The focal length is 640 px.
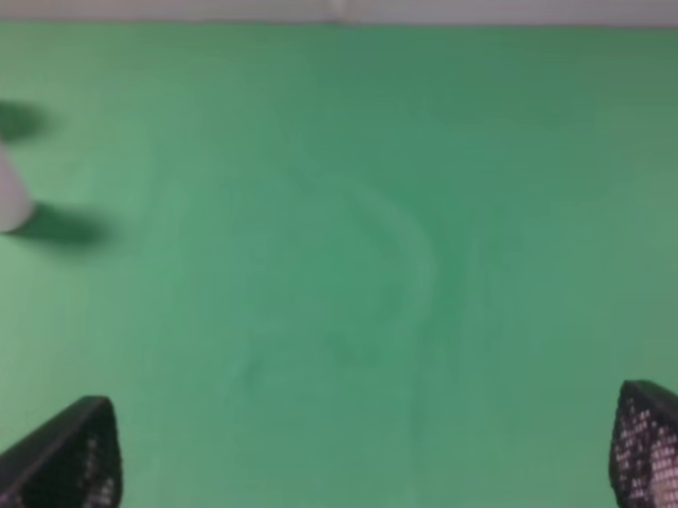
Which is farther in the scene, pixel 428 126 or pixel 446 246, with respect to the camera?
pixel 428 126

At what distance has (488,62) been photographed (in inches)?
19.16

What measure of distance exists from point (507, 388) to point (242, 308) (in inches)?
5.62

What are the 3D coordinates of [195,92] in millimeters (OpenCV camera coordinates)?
(-104, -123, 475)

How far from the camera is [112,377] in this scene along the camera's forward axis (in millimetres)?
319

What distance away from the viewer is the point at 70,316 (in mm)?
345

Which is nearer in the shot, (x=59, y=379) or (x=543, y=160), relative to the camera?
(x=59, y=379)

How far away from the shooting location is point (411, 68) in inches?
19.14

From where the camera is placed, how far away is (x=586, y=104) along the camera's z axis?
17.69 inches

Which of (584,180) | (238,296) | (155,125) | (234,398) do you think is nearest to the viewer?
(234,398)

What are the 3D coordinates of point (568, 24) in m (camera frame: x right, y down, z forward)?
(0.185, -0.186, 0.514)

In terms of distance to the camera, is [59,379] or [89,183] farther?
[89,183]

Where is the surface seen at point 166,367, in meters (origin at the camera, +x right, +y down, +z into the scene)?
(-0.085, 0.055, 0.322)

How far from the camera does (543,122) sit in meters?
0.44

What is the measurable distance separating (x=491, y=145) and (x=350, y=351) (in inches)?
7.31

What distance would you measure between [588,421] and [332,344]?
0.412ft

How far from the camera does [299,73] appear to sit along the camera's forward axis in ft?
1.60

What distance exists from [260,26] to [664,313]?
0.38m

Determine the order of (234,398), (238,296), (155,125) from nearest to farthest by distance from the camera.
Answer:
(234,398), (238,296), (155,125)

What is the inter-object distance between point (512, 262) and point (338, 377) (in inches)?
4.77

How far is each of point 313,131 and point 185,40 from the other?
0.16 m

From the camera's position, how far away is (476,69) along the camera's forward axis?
482 millimetres

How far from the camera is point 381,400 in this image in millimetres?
305
